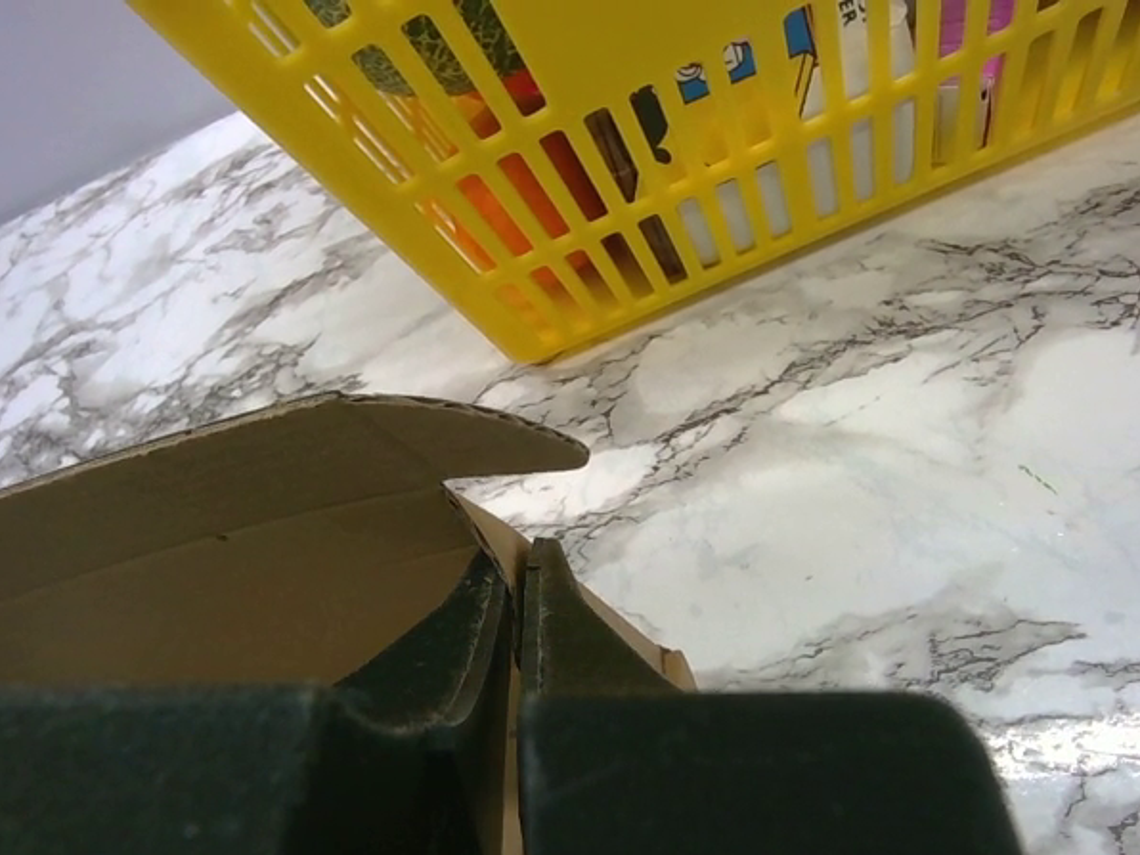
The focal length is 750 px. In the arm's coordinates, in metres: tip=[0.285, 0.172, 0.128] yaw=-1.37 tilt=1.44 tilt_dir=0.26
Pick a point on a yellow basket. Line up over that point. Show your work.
Yellow basket: at (553, 153)
Going straight down, the gripper lands at: (521, 562)
Gap right in the picture ≈ 0.001 m
Gap up in the picture ≈ 0.151 m
Picture right, in the arm's axes = (cos(yaw), sin(yaw)) = (cos(-1.37), sin(-1.37)) = (0.199, -0.980)
Picture up, in the arm's axes = (-sin(yaw), cos(yaw)) = (0.980, 0.199)
Move = gap right × picture right + gap up × picture up = 0.001 × (0.199, -0.980) + 0.151 × (0.980, 0.199) = (0.148, 0.029) m
New position = tip + move = (0.285, 0.172) + (0.148, 0.029) = (0.433, 0.201) m
Distance to move = √(0.148² + 0.029²) = 0.151 m
Lined up already (within 0.02 m)? 0.151 ≥ 0.02, so no
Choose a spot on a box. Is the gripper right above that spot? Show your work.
Box: at (264, 546)
Going straight down, the gripper lands at: (521, 562)
Gap right in the picture ≈ -0.047 m
Gap up in the picture ≈ 0.003 m
Picture right, in the arm's axes = (cos(yaw), sin(yaw)) = (cos(-1.37), sin(-1.37)) = (0.199, -0.980)
Picture up, in the arm's axes = (-sin(yaw), cos(yaw)) = (0.980, 0.199)
Move = gap right × picture right + gap up × picture up = -0.047 × (0.199, -0.980) + 0.003 × (0.980, 0.199) = (-0.006, 0.047) m
New position = tip + move = (0.285, 0.172) + (-0.006, 0.047) = (0.279, 0.219) m
Distance to move = √((-0.006)² + 0.047²) = 0.047 m
Lined up (within 0.02 m)? 0.047 ≥ 0.02, so no
